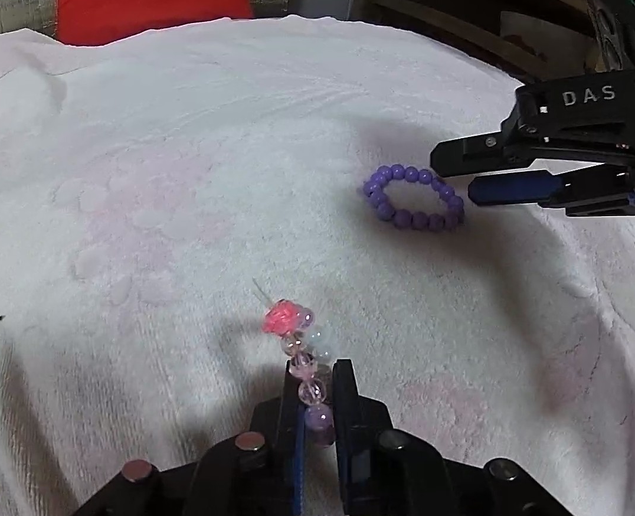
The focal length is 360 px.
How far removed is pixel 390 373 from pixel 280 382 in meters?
0.042

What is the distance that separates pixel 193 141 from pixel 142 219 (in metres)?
0.069

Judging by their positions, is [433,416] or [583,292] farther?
[583,292]

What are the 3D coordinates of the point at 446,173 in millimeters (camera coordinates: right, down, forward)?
(66, -43, 174)

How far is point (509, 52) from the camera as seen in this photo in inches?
25.11

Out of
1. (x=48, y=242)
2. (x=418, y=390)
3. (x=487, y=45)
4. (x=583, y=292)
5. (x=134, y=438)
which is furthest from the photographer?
(x=487, y=45)

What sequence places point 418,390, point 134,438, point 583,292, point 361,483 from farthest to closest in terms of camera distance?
point 583,292 → point 418,390 → point 134,438 → point 361,483

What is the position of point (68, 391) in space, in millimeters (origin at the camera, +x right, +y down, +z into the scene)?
(-98, 51, 111)

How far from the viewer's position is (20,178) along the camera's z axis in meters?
0.178

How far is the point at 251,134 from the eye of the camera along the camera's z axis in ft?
0.721

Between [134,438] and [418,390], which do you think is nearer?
[134,438]

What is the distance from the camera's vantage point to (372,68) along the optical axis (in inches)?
13.99

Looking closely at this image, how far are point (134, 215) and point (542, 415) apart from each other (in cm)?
21.8

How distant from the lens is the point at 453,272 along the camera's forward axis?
17.1 centimetres

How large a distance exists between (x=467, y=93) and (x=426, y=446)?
40.2 centimetres

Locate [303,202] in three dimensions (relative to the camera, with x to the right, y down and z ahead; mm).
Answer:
(-7, -29, 187)

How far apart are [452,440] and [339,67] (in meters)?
0.350

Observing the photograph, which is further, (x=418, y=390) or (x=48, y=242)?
(x=48, y=242)

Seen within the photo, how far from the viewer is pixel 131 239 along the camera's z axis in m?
0.160

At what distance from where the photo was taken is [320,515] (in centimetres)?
9.6

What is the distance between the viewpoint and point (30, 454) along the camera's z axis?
89 millimetres

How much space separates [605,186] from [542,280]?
6.8 centimetres

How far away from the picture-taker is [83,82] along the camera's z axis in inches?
11.32
